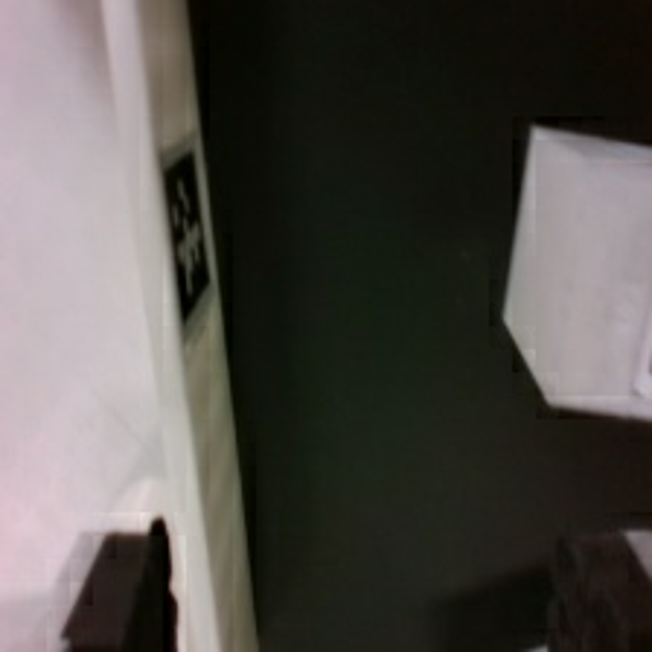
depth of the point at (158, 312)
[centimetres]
9.4 centimetres
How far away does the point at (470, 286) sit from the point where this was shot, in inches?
4.9 inches
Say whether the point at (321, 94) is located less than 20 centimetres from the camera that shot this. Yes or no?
Yes
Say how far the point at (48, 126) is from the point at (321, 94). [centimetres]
6.8 centimetres
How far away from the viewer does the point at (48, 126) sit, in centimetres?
11.5 centimetres
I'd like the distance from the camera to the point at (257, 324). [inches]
5.0 inches
